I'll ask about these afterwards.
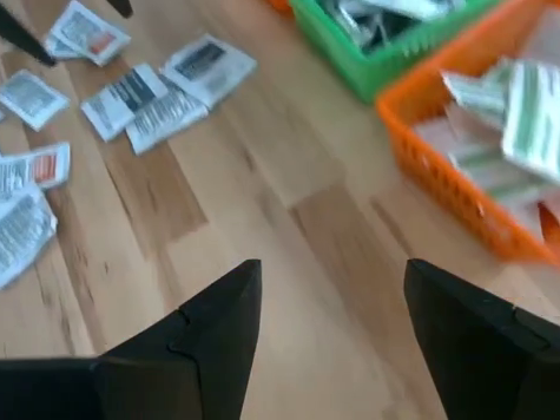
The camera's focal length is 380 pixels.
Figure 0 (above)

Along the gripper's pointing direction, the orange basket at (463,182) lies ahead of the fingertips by 65 mm.
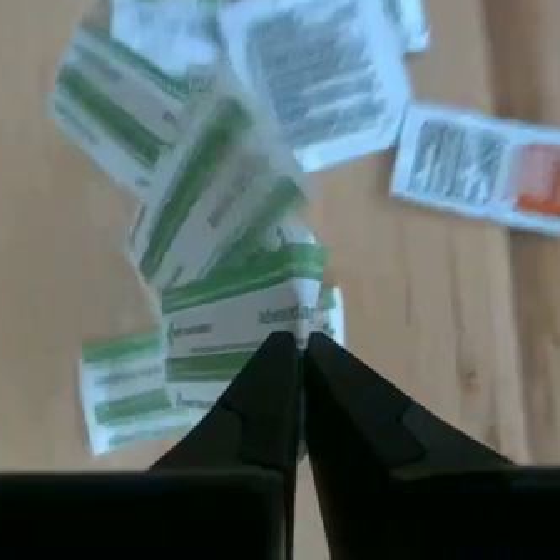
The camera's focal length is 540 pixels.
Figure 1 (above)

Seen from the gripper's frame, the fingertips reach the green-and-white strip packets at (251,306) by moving 10 mm left, 2 mm up and 15 mm forward.
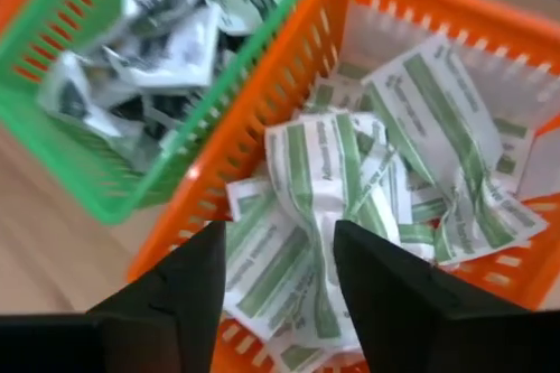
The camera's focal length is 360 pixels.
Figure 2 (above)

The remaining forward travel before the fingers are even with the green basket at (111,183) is 53 mm.
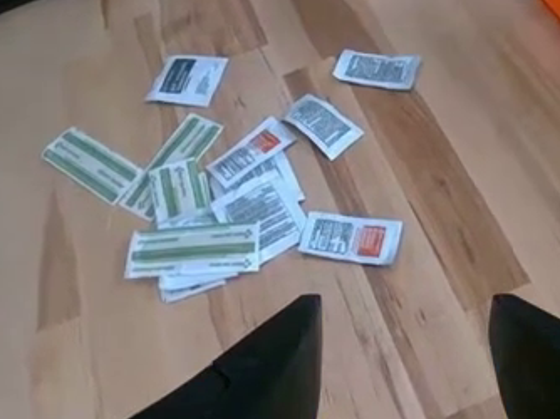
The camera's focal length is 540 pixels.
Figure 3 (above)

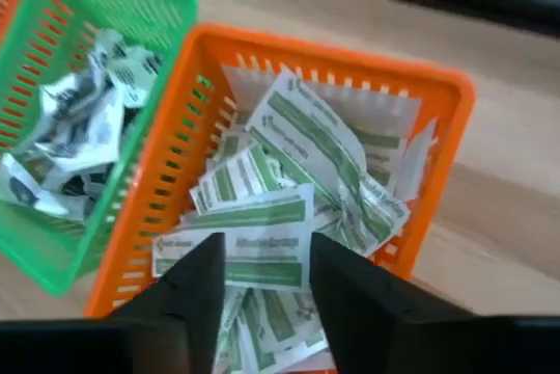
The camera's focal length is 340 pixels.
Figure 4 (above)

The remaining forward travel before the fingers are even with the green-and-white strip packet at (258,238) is 13 mm.
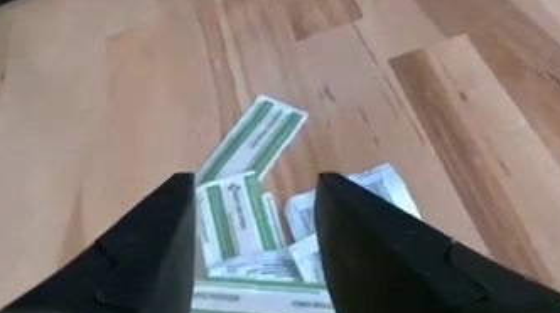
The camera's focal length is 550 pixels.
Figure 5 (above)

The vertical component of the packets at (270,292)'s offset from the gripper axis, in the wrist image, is 107 mm down.
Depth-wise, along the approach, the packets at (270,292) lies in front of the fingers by 98 mm.
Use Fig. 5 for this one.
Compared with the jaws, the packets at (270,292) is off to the right.
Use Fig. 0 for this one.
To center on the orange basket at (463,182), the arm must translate right.
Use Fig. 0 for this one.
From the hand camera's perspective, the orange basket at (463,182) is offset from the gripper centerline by 7 mm up.
